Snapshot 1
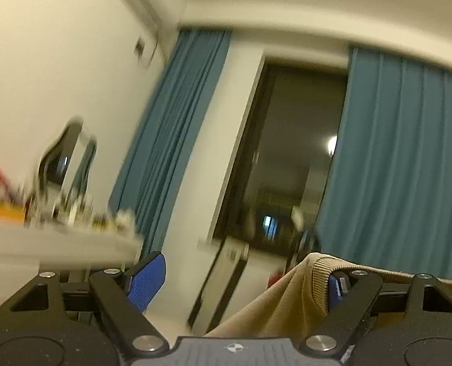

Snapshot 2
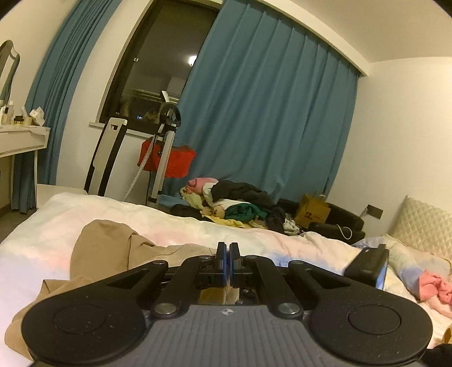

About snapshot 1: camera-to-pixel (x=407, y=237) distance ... 1.58 m
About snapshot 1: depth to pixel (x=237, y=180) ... 2.22 m
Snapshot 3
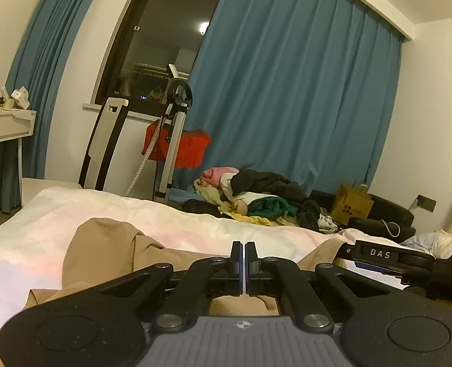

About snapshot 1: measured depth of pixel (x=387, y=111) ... 1.83 m
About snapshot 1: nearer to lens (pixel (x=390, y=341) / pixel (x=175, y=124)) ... pixel (x=390, y=341)
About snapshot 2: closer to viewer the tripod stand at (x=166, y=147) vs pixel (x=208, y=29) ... the tripod stand at (x=166, y=147)
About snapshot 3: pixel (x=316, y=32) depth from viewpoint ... 1.71 m
